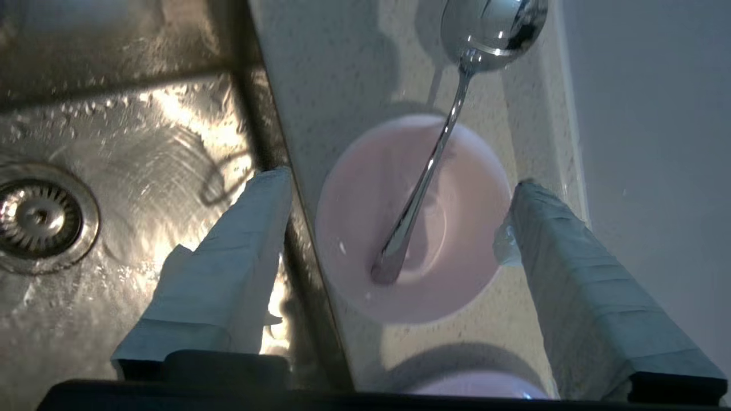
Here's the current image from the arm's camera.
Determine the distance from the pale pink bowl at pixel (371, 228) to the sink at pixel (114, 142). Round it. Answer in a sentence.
The vector from the pale pink bowl at pixel (371, 228) to the sink at pixel (114, 142) has a length of 32 centimetres.
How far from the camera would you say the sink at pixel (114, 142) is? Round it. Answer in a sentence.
The sink at pixel (114, 142) lies at roughly 38 centimetres from the camera.
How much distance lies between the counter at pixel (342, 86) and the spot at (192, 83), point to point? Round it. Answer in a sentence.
The counter at pixel (342, 86) and the spot at (192, 83) sit about 24 centimetres from each other.
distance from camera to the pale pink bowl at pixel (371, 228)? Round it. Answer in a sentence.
The pale pink bowl at pixel (371, 228) lies at roughly 24 centimetres from the camera.
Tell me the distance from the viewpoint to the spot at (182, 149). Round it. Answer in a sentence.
The distance from the camera to the spot at (182, 149) is 40 centimetres.
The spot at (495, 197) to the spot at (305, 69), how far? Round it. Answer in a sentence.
The spot at (305, 69) lies at a distance from the spot at (495, 197) of about 14 centimetres.
